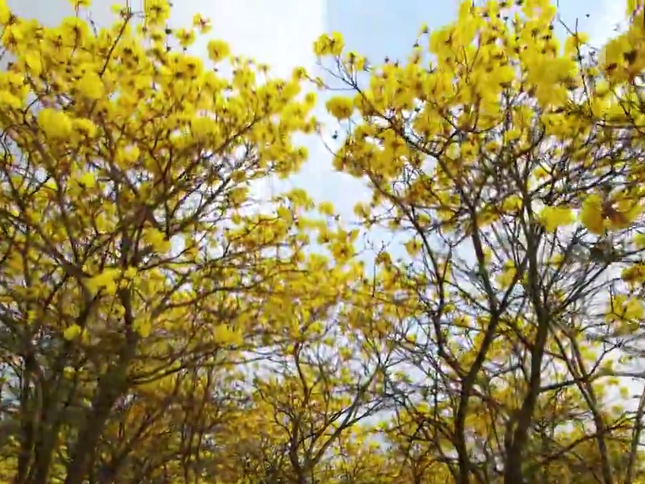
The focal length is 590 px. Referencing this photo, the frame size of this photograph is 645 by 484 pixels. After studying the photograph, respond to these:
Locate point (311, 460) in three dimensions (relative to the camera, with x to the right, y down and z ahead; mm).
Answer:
(-118, 2303, 6272)

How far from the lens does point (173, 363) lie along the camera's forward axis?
4.00 m

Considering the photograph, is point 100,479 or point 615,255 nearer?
point 615,255

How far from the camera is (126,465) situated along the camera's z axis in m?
4.64

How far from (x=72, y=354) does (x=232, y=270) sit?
1.42m

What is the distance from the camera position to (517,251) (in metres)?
3.89

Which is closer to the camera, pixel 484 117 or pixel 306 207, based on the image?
pixel 484 117

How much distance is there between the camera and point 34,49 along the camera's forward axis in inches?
155

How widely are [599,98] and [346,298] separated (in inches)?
110

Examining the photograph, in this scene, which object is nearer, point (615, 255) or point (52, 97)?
point (615, 255)

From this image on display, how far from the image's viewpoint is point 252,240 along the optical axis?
478cm

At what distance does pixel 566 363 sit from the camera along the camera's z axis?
457 centimetres

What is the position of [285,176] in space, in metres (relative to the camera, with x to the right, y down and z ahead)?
(-0.30, -0.54, 4.91)

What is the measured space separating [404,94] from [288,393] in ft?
13.3

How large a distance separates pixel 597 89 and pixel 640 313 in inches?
56.9

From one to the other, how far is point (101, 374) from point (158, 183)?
1295 millimetres

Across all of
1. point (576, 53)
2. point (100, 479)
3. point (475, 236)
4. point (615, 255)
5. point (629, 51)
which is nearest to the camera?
point (629, 51)

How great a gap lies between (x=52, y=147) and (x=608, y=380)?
4953 millimetres

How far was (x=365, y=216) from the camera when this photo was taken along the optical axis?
491 cm

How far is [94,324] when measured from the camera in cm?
383

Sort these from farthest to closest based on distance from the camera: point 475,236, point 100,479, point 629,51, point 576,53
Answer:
point 100,479
point 475,236
point 576,53
point 629,51

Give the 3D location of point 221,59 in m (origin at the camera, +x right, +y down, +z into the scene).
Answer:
(-0.72, -1.30, 4.28)

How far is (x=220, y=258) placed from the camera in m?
4.38
